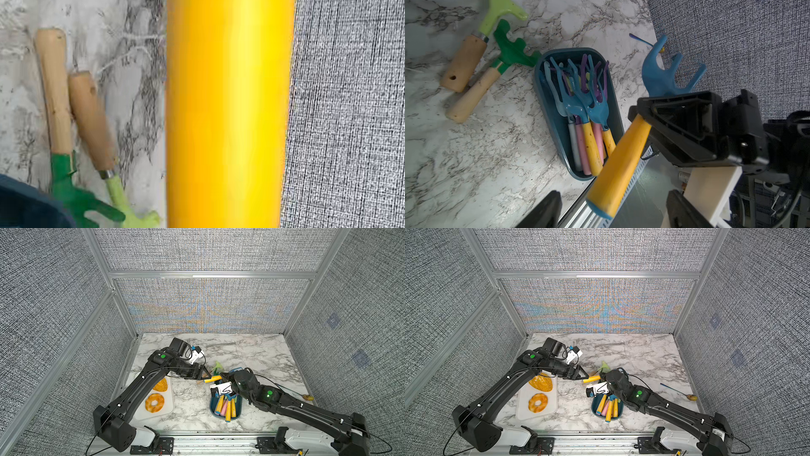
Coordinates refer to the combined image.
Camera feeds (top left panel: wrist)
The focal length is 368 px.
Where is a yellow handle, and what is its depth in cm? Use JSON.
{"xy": [226, 174], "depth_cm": 6.0}
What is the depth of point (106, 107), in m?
0.357
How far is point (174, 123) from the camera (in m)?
0.062
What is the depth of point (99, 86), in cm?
34.6
